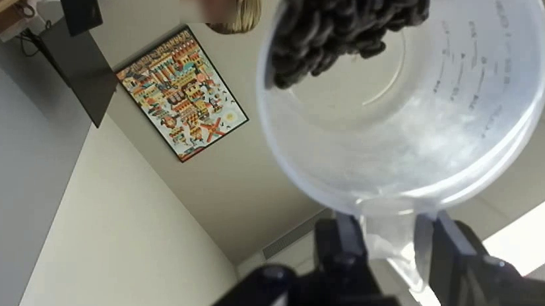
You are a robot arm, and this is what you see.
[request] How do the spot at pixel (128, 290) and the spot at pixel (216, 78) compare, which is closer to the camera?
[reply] spot at pixel (128, 290)
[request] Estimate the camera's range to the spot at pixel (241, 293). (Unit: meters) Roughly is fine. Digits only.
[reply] 0.1
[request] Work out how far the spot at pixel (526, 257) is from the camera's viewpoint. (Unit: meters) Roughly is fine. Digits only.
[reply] 2.7
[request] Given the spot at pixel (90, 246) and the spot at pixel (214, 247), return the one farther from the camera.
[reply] spot at pixel (214, 247)
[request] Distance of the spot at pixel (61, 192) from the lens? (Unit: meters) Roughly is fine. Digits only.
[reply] 1.9
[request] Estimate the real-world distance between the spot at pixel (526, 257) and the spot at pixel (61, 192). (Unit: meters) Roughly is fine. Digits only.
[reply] 2.5
